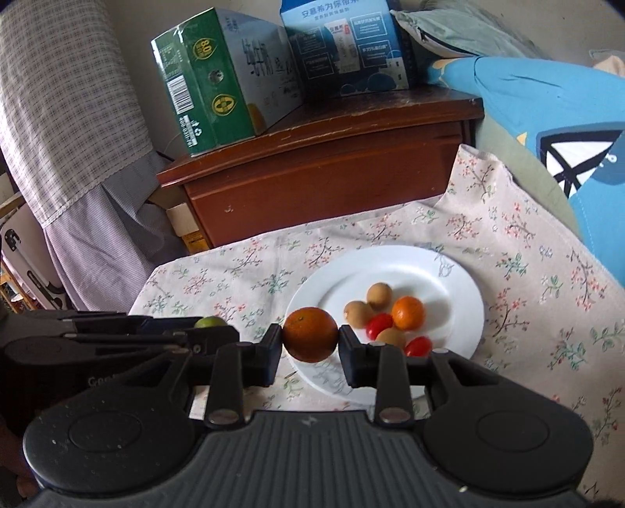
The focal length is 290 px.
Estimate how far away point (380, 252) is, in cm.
35.5
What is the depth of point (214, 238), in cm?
48.7
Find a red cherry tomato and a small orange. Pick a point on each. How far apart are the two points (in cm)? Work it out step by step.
Red cherry tomato: pixel (383, 321), depth ≈ 26.3 cm
Small orange: pixel (409, 309), depth ≈ 25.4 cm
Gap across the image ≈ 2.6 cm
Depth gap = 26.3 - 25.4 = 0.9 cm
Straight-line distance = √(gap across the image² + depth gap²) = √(2.6² + 0.9²) = 2.8 cm
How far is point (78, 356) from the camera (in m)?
0.088
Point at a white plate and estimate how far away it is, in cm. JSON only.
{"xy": [424, 274], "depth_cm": 31.3}
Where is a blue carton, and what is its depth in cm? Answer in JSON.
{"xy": [350, 46], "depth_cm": 45.1}
